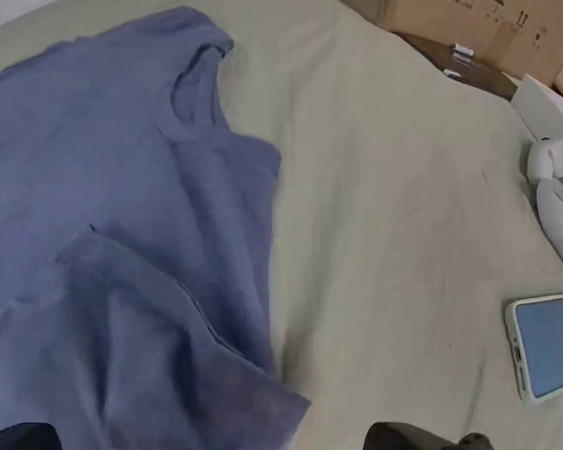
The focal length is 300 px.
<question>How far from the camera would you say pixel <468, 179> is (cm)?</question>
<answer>25.5 centimetres or so.</answer>
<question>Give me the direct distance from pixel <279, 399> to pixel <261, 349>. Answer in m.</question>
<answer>The distance is about 0.028 metres.</answer>
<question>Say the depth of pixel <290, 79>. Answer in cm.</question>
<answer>29.4 centimetres or so.</answer>
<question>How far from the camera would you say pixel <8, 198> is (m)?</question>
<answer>Depth: 0.175 metres.</answer>
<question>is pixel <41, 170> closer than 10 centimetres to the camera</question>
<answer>no</answer>
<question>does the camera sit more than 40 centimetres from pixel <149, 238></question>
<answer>no</answer>
